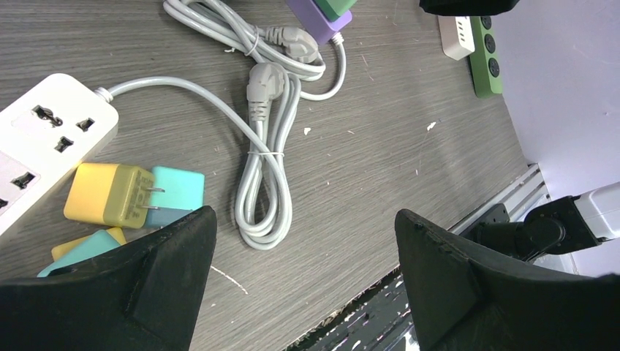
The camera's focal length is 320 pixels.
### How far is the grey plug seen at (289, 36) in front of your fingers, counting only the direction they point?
22.2 centimeters

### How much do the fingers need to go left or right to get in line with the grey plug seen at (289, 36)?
Left 1.7 centimeters

